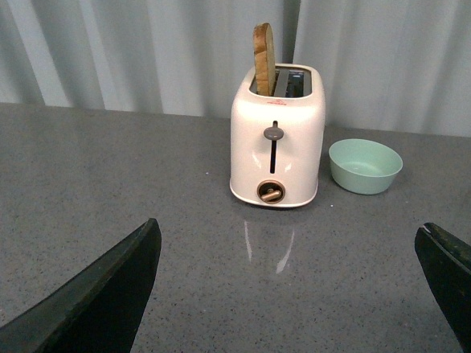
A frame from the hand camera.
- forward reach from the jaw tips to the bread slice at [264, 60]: 378 mm
